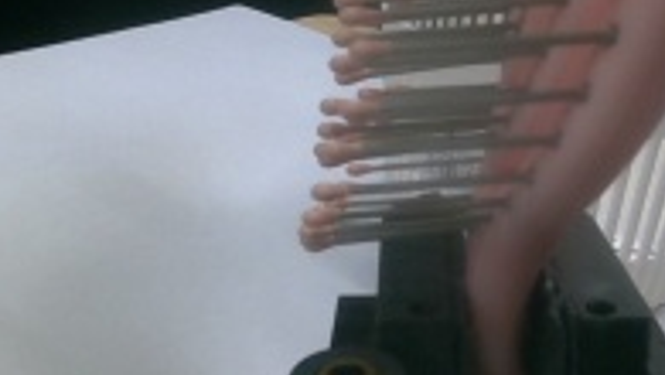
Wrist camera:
[request] Which object lies further away from the lens, the spot at (237, 158) or the spot at (632, 318)?
[reply] The spot at (237, 158) is deeper.
[request] Which object lies further away from the lens, the spot at (352, 257) or the spot at (11, 342)?
[reply] The spot at (352, 257) is deeper.
[request] What's the distance from my viewpoint to the spot at (335, 281)?
[reply] 30.3 centimetres from the camera.
[request] Can you measure the spot at (632, 318) to the spot at (230, 318)?
[reply] Just about 22.9 centimetres.
[request] Report the depth value at the spot at (230, 318).
[reply] Close to 28.5 centimetres.
